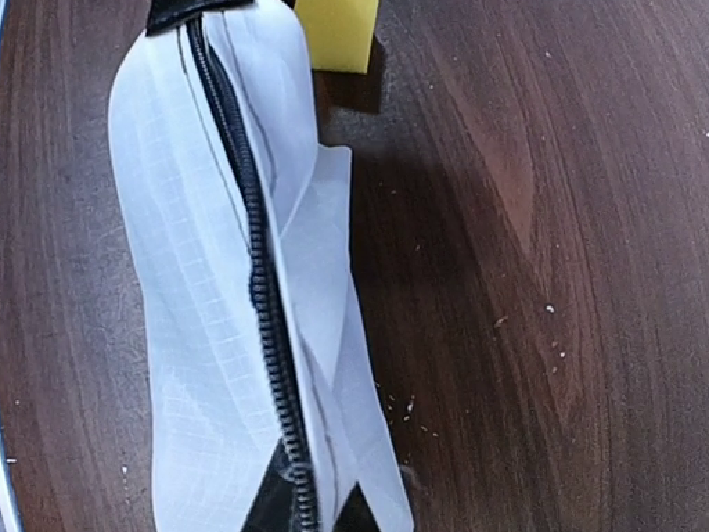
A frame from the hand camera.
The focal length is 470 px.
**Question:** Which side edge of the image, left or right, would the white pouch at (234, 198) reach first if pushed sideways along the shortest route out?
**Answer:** left

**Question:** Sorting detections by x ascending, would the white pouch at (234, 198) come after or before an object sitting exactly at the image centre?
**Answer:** before

